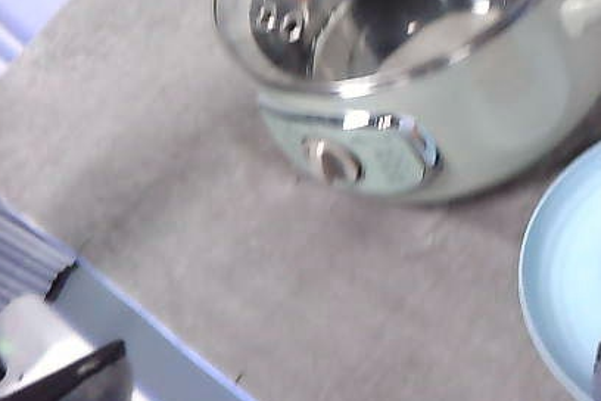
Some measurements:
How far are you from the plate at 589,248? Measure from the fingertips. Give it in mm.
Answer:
296
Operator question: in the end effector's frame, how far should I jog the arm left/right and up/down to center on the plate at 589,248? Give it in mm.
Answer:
right: 135, down: 81
